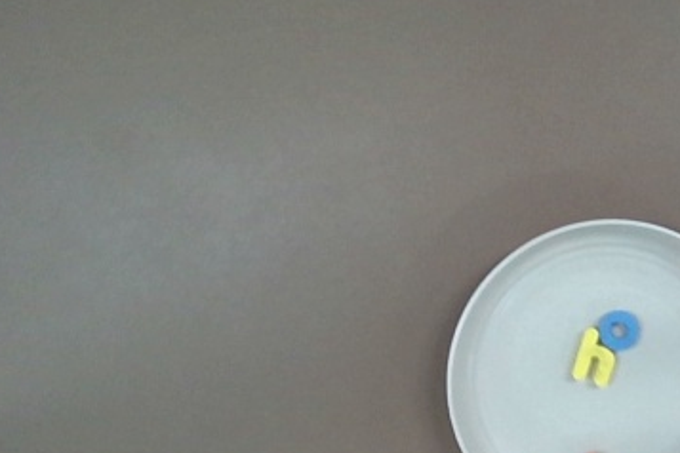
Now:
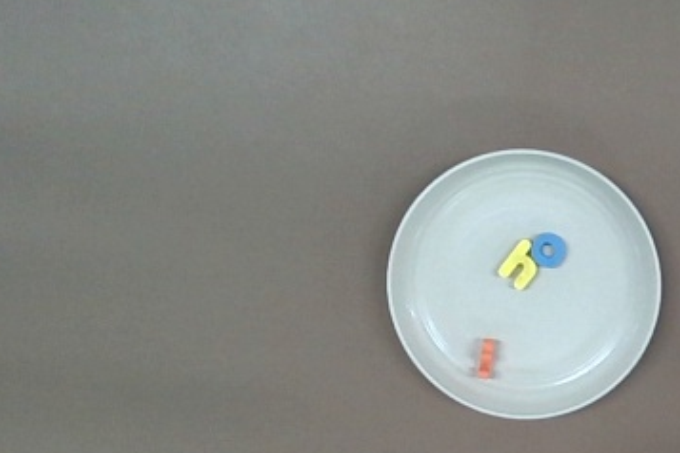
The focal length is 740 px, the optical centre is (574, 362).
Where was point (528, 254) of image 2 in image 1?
[599, 342]
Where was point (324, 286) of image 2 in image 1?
out of view
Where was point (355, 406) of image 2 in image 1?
out of view
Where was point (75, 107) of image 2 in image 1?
[45, 377]
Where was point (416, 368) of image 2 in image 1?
out of view
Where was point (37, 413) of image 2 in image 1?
out of view
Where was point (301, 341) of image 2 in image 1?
out of view
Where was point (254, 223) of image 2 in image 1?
[282, 427]
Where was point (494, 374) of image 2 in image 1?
out of view
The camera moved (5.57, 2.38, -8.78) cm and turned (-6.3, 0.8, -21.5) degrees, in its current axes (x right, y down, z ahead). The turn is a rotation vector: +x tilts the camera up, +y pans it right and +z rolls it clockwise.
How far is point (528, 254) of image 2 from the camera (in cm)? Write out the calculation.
Same point in image 1: (599, 342)
Lens distortion: small
Corrected for the turn = (599, 342) rotated by (6.3, -0.8, 21.5) degrees = (610, 271)
Parallax in x = 610 - 528 = 82 px
Pixels from centre = 610 - 574 = 36 px
Depth = (focal length × move right - pixels from centre × move ahead) / parallax = (740 × 5.57 - 36 × (-8.78)) / 82 = (4121.8 - (-316.08)) / 82 = 4437.88 / 82 = 54.1 cm
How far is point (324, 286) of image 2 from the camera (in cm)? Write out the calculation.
Same point in image 1: out of view, so can't triangulate
Depth by eye ≈ 56.0 cm
